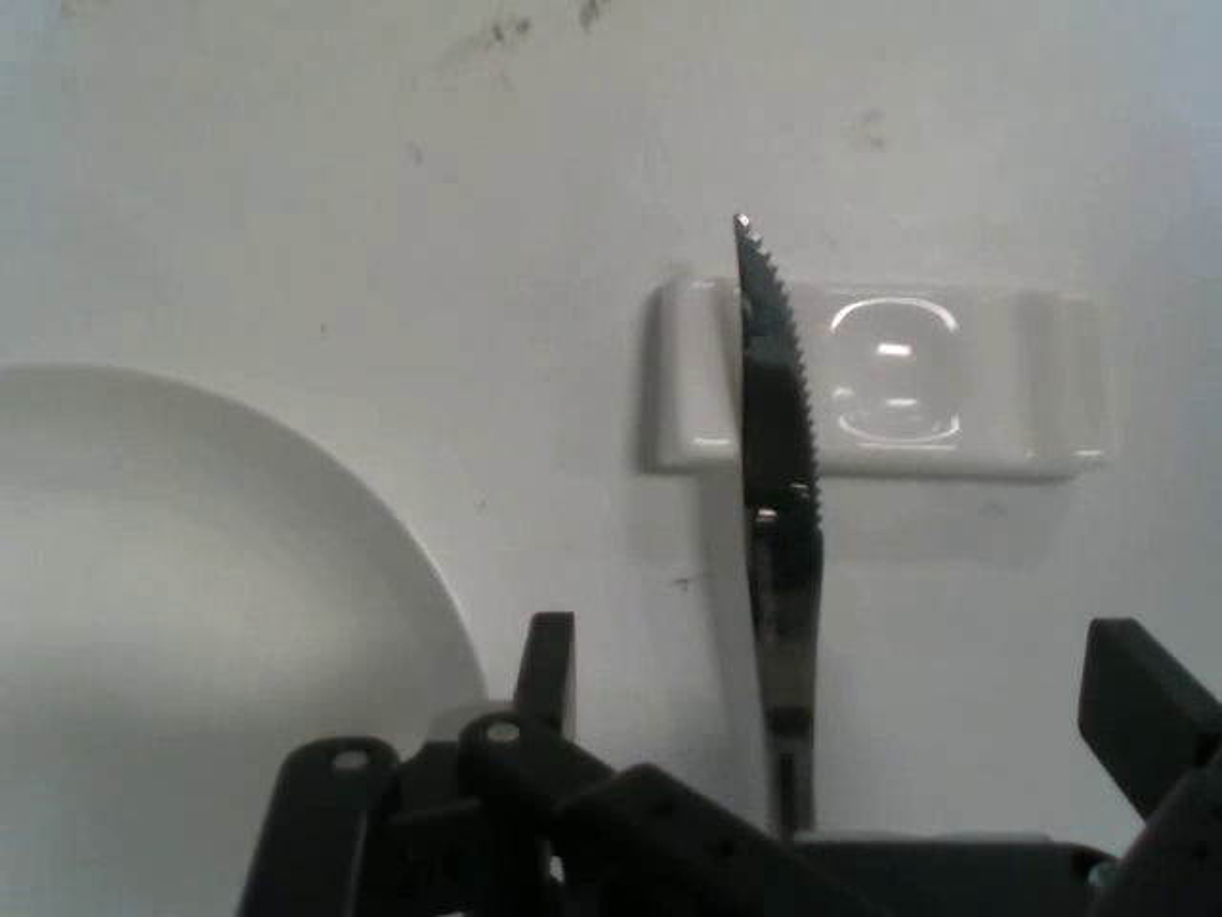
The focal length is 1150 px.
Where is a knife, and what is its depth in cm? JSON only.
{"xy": [778, 430], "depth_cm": 24.9}
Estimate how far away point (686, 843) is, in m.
0.102
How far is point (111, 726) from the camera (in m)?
0.249
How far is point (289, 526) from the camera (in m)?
0.251
